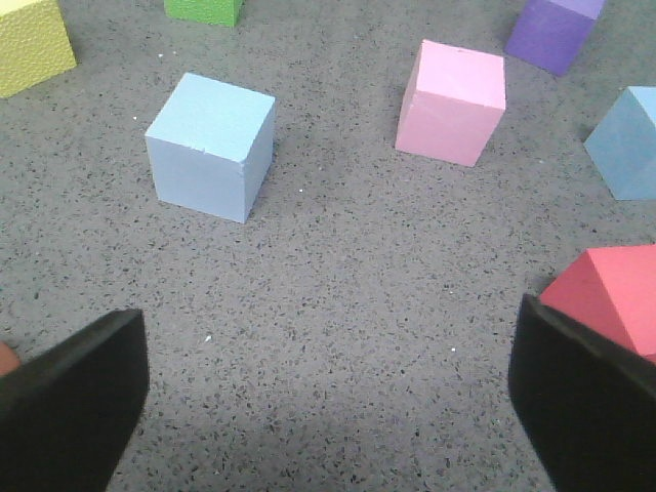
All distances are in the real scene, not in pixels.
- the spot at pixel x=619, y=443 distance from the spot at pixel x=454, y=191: 310 mm
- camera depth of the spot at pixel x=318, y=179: 361 mm
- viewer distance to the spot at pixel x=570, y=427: 81 mm
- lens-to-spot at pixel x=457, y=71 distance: 358 mm
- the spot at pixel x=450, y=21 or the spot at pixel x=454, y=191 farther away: The spot at pixel x=450, y=21
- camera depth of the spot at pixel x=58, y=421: 70 mm
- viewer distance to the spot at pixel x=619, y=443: 71 mm
